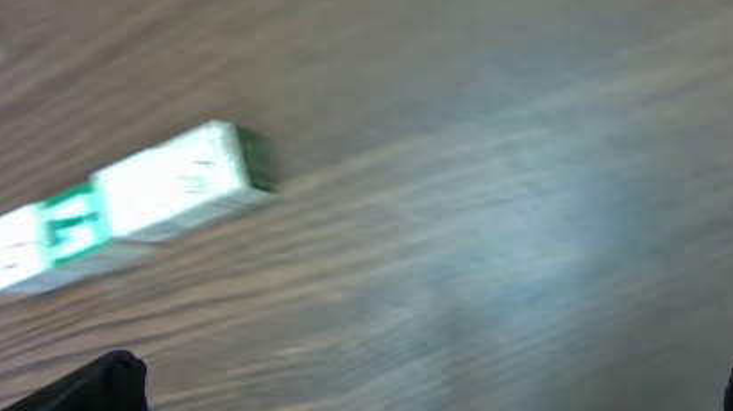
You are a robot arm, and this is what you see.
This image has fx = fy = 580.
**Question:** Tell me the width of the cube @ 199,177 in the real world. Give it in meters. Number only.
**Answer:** 0.039

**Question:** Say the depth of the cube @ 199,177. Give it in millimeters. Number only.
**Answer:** 228

